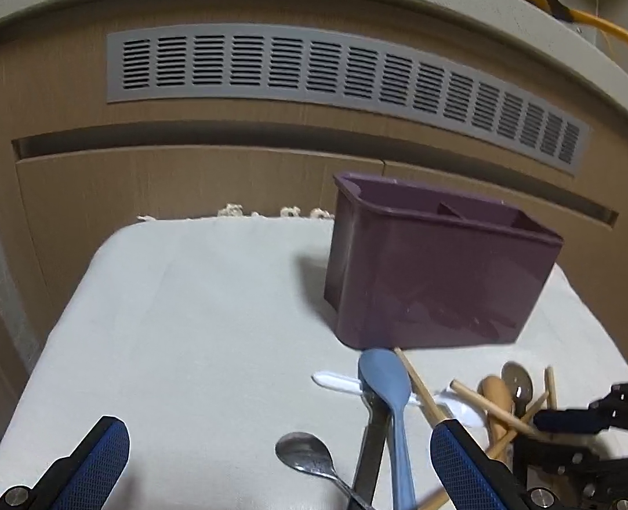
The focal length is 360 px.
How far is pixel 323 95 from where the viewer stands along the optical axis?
0.34m

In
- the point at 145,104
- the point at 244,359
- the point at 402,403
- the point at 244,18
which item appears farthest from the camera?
the point at 145,104

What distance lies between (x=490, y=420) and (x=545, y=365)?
0.381 ft

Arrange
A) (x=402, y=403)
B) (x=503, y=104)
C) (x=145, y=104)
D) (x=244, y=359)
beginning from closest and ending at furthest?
1. (x=402, y=403)
2. (x=244, y=359)
3. (x=145, y=104)
4. (x=503, y=104)

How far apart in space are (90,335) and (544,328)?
0.43 metres

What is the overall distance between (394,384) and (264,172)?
262 mm

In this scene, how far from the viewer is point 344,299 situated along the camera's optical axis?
0.804ft

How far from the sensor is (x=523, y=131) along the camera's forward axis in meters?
0.37

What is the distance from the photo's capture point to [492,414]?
0.21m

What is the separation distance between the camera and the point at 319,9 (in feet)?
0.97

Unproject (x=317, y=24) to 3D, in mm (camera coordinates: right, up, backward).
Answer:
(10, 233, -303)

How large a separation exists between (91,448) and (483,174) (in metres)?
0.46

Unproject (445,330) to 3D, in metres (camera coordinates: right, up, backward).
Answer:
(0.101, -0.054, -0.257)

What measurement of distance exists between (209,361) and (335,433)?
9.6cm

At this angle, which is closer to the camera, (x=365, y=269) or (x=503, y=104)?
(x=365, y=269)

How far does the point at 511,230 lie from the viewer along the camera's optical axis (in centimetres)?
21.8

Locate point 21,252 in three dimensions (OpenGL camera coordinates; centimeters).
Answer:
(-40.4, 2.2, -37.6)

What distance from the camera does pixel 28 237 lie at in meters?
0.37

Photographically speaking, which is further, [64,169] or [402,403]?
[64,169]

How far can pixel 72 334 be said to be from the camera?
0.716 ft

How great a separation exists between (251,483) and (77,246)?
386mm

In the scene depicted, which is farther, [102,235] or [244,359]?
[102,235]

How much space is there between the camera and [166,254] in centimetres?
32.4
